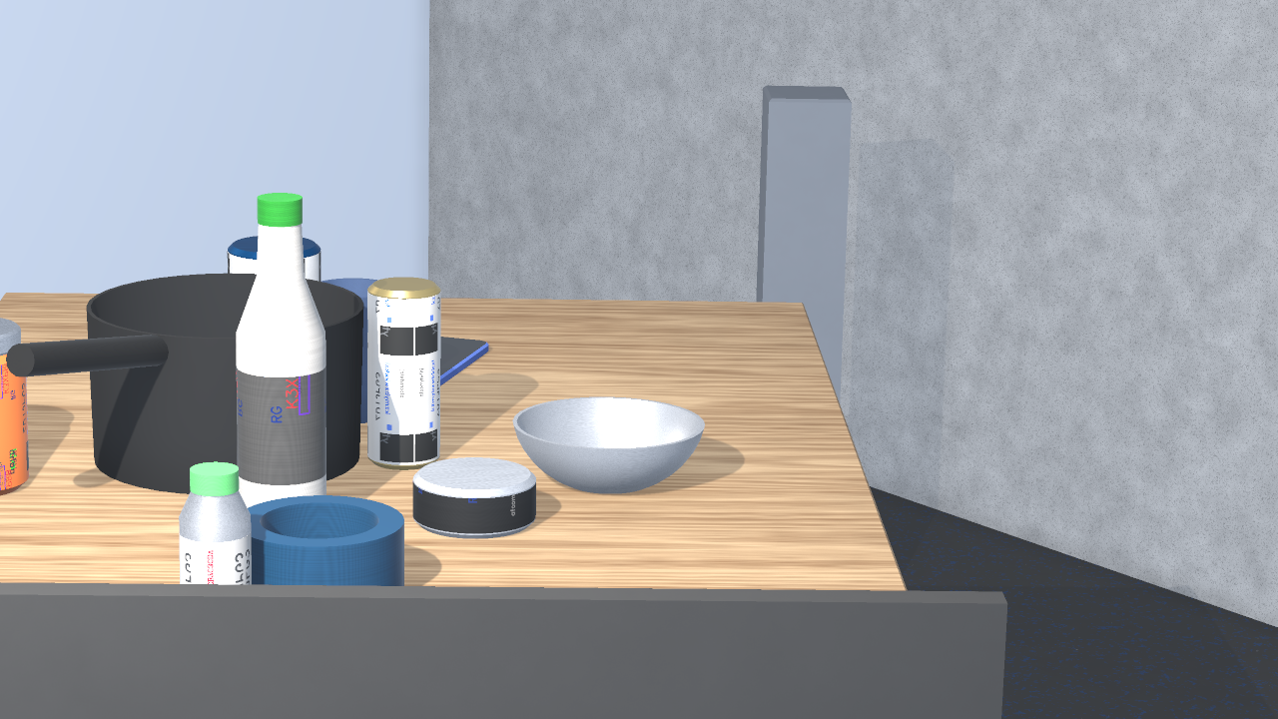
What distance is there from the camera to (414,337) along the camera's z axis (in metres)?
2.245

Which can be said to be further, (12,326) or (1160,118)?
(1160,118)

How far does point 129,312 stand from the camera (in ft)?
7.630

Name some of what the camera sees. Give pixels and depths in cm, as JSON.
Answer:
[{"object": "can", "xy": [474, 497], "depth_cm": 210.8}, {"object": "bottle", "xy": [281, 366], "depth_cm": 207.3}]

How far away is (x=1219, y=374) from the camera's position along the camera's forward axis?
4.772 meters

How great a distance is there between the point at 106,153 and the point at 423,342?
12.107 ft

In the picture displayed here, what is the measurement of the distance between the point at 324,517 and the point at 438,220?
429.8cm

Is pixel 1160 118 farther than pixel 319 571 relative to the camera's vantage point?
Yes

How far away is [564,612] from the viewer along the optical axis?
168.1 cm

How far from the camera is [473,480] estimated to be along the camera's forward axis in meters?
2.131

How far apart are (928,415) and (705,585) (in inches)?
129.16

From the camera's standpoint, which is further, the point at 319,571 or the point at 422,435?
the point at 422,435

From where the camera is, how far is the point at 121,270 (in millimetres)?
5898

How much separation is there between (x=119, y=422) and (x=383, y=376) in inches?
7.54

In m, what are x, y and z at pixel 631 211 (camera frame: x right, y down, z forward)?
(-0.014, -0.277, 5.825)

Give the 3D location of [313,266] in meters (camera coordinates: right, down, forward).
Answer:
(-0.259, -0.074, 2.475)

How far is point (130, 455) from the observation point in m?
2.216

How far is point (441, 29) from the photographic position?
20.363 feet
